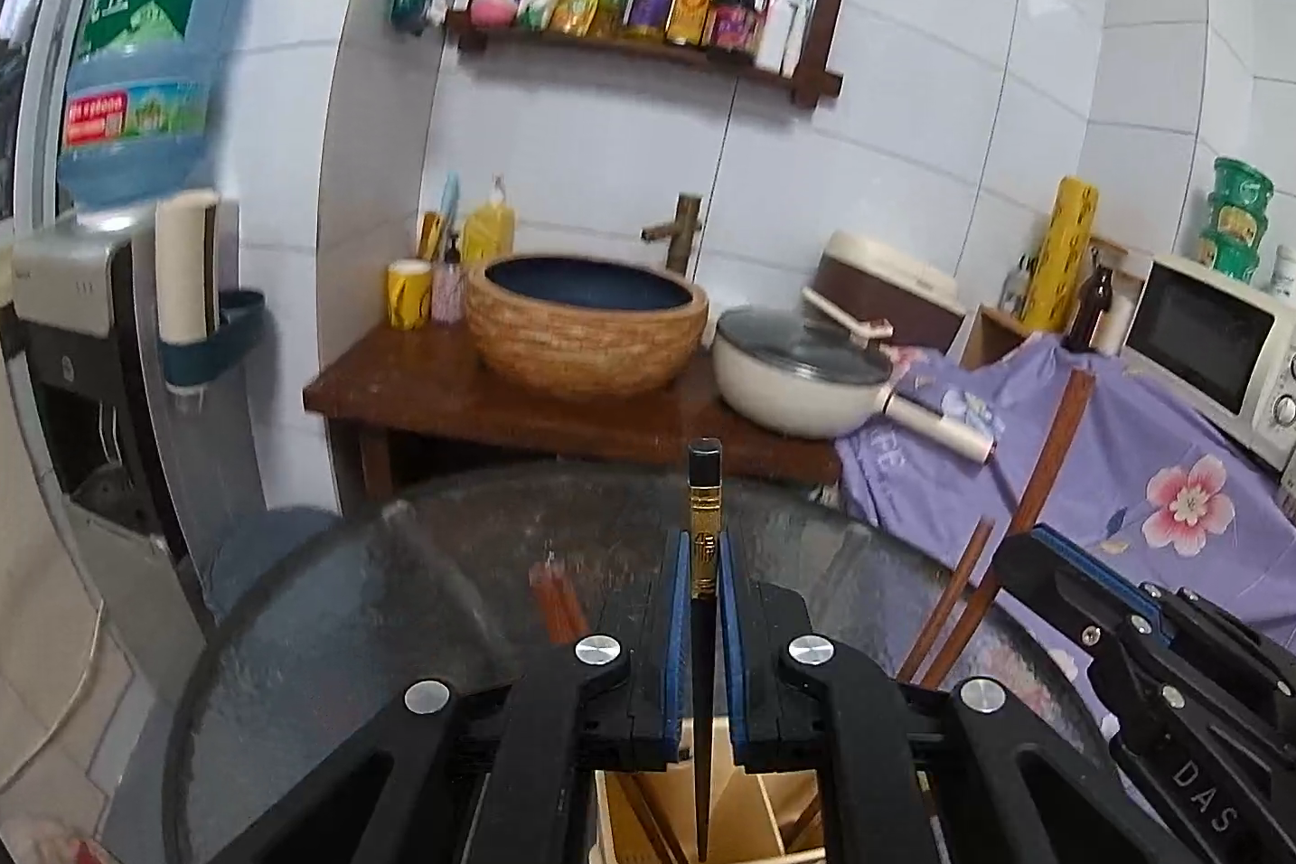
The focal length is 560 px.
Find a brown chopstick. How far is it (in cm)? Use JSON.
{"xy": [1081, 381], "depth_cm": 12.6}
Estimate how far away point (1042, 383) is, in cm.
94.7
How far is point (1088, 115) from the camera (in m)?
1.033
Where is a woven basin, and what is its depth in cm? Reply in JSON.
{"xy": [579, 328], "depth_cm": 69.5}
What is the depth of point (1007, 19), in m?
0.922
